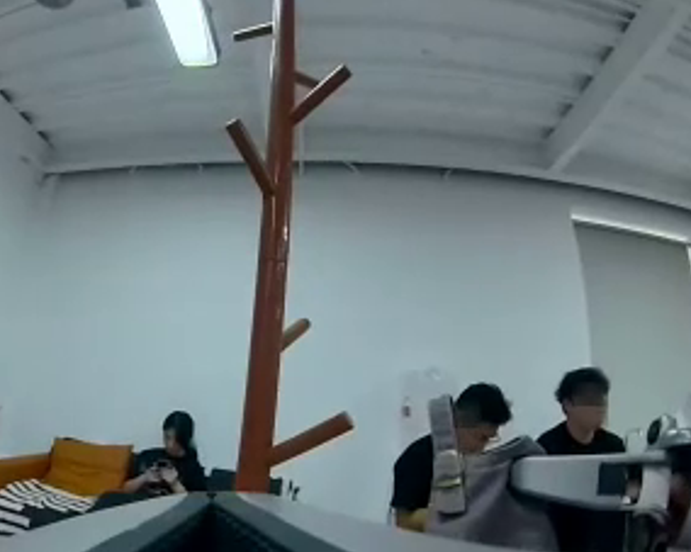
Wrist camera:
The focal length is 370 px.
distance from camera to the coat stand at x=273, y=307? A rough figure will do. 37 cm
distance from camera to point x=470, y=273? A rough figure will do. 243 cm
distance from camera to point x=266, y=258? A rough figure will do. 39 cm
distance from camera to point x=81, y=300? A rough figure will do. 201 cm
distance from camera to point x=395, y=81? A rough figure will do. 211 cm
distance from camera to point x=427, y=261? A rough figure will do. 242 cm
